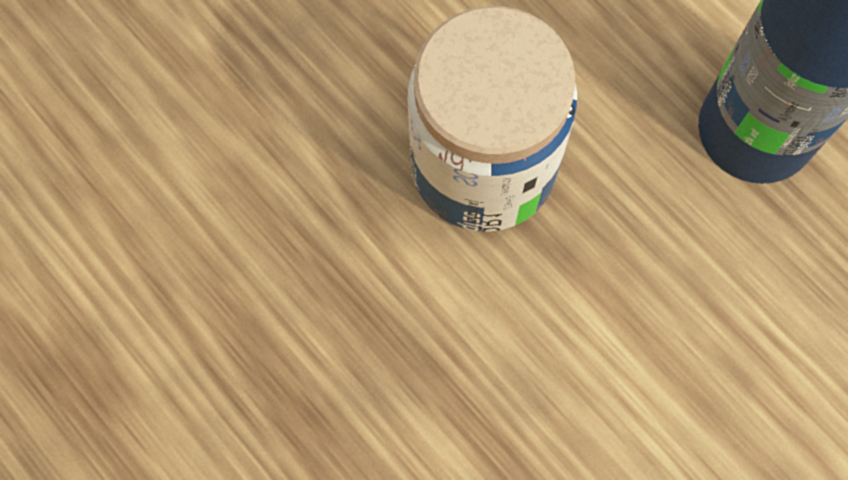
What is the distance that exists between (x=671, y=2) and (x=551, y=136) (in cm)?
16.9

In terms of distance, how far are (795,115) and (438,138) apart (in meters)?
0.154

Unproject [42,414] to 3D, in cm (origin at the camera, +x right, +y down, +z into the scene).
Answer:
(-18.0, 8.2, 53.6)

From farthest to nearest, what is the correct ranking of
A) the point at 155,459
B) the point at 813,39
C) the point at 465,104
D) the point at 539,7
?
the point at 539,7 → the point at 155,459 → the point at 465,104 → the point at 813,39

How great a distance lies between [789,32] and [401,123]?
0.206 meters

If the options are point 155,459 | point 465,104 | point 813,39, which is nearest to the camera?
point 813,39

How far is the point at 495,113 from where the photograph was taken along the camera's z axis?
0.464 meters

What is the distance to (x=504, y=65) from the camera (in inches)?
18.49

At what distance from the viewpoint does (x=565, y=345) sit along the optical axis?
543 millimetres

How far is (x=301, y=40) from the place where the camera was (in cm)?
59.0

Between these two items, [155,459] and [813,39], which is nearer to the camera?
[813,39]

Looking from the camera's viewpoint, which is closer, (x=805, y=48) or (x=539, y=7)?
(x=805, y=48)

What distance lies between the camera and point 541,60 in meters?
0.470

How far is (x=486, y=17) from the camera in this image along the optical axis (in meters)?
0.476

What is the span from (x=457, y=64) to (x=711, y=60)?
178 mm

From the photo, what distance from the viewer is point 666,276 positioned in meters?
0.552

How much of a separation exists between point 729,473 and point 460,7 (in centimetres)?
26.9

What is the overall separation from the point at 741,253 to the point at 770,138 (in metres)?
0.067

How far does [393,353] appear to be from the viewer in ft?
1.780

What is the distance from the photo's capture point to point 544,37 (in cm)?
47.3

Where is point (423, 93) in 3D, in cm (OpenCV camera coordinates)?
(0.0, -6.0, 46.6)

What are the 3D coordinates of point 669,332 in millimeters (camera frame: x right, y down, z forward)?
(118, 44, 544)
